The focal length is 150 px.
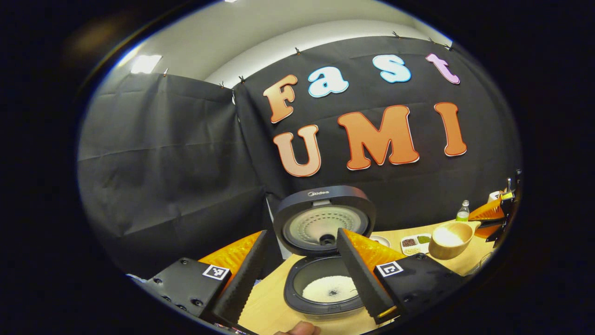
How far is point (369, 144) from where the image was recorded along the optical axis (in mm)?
608

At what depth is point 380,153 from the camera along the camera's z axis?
585 millimetres

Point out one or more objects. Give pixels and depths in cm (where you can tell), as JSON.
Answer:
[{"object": "rice bowl", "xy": [449, 239]}, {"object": "cooker", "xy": [324, 261], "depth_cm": 36.2}]

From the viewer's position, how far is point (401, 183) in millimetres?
554

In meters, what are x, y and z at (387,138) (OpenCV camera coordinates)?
(0.394, -0.154, 0.555)

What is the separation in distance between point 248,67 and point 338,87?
0.962 metres

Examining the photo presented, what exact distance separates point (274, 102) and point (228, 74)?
96.9 cm

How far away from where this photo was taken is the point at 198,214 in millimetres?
594

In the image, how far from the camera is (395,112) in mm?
509

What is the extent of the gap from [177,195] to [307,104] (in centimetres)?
86.3

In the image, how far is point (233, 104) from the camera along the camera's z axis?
39.86 inches

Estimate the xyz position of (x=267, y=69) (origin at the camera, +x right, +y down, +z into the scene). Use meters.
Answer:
(-0.234, -0.863, 0.876)

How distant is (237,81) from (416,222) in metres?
1.730

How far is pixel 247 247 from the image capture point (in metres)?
0.103

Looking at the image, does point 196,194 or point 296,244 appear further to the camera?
point 196,194

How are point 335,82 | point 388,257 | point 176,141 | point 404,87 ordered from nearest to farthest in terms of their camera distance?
point 388,257 → point 404,87 → point 176,141 → point 335,82

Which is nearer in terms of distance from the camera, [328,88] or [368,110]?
[368,110]

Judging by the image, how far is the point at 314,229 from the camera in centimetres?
33.6
